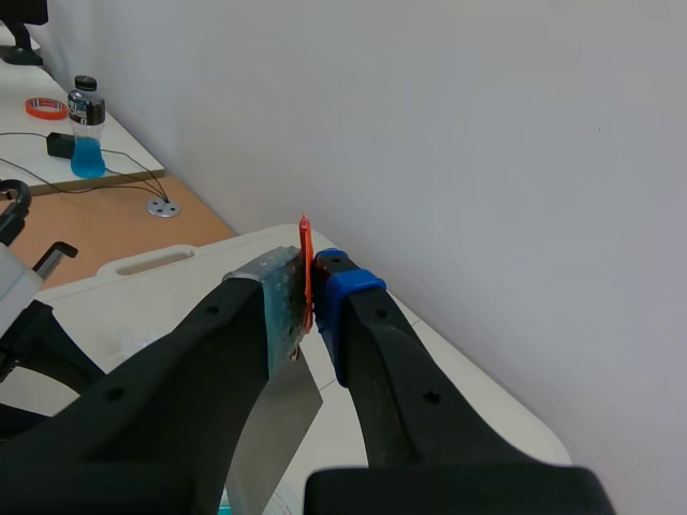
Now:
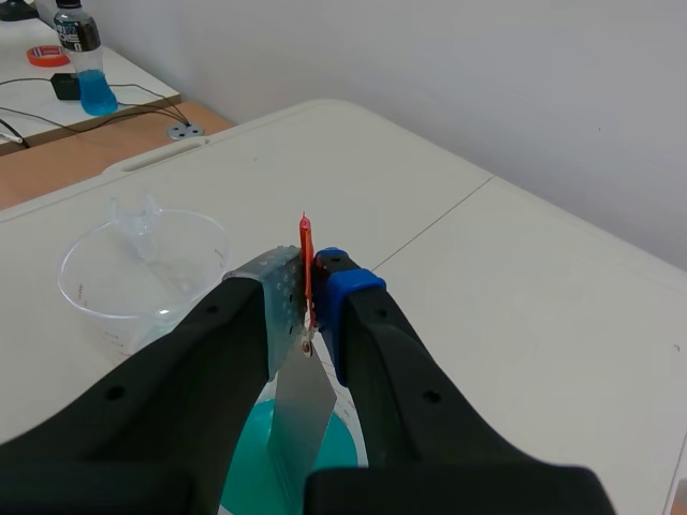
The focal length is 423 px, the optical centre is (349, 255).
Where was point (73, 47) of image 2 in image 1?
[79, 121]
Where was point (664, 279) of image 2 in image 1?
[533, 427]
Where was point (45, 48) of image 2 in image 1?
[44, 100]
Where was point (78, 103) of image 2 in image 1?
[68, 162]
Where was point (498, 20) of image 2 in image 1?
[440, 200]
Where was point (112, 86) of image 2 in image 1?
[103, 151]
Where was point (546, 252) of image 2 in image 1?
hidden
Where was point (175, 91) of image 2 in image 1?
[160, 165]
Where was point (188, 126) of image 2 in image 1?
[167, 202]
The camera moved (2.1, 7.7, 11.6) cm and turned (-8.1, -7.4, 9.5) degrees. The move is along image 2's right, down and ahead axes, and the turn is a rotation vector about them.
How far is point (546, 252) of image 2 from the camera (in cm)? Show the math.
Same point in image 1: hidden, so can't triangulate
Depth by eye ~ 43.7 cm
